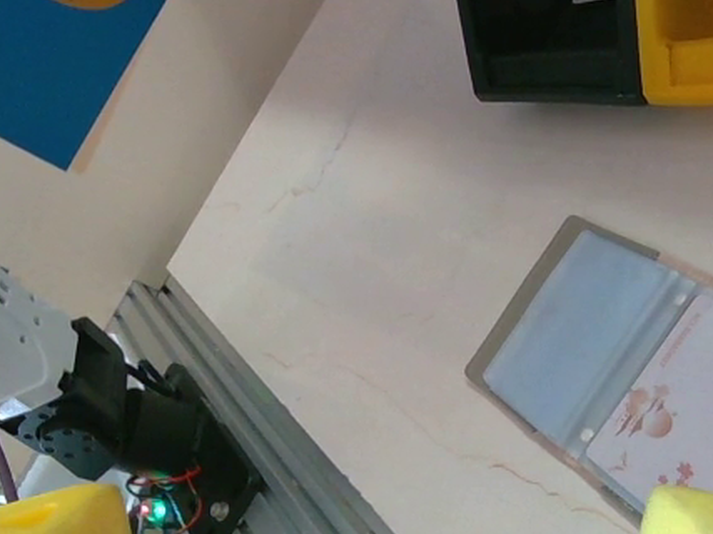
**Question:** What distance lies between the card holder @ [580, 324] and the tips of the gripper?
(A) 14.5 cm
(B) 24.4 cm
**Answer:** B

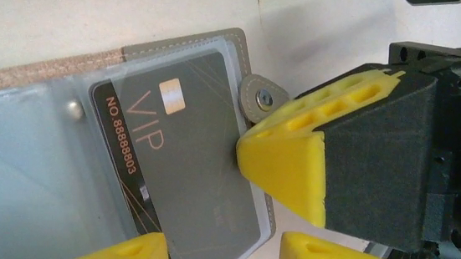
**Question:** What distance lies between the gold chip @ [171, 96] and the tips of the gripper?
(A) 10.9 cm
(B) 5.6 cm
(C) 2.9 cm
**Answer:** B

